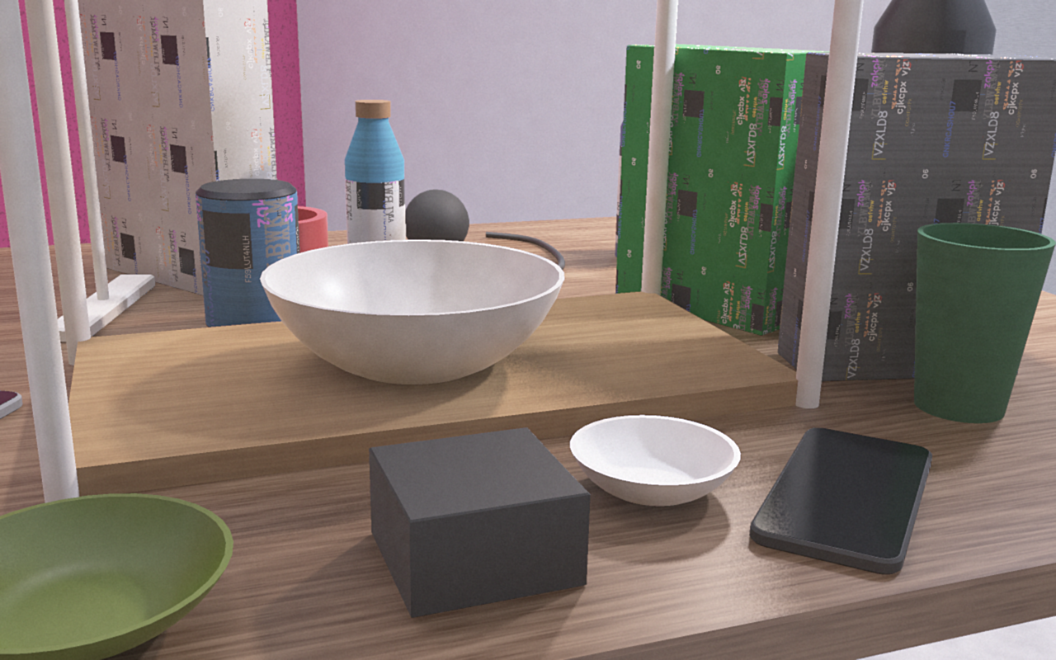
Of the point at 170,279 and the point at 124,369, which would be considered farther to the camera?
the point at 170,279

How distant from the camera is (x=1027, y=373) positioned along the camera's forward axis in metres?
0.734

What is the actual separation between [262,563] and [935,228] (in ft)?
1.519

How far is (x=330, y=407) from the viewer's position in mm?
600

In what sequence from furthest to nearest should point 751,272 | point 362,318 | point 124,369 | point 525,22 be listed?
1. point 525,22
2. point 751,272
3. point 124,369
4. point 362,318

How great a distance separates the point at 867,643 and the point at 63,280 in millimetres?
550

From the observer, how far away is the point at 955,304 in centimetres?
61.9

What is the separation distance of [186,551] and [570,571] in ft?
0.550

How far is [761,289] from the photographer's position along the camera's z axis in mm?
797

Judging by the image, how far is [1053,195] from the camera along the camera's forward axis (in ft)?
8.601

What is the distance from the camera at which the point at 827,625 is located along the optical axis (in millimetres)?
440

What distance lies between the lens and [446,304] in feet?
2.426

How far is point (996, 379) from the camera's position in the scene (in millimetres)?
630

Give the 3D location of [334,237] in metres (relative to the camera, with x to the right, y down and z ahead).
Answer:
(-0.210, -0.101, 1.119)

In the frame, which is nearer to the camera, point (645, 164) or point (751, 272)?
point (751, 272)

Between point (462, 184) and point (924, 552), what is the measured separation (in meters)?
3.463

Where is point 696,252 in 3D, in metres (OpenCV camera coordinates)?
(0.137, -0.063, 0.835)

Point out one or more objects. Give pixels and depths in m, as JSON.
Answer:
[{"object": "phone", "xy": [846, 501], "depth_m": 0.518}, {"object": "box", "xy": [477, 520], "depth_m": 0.423}]
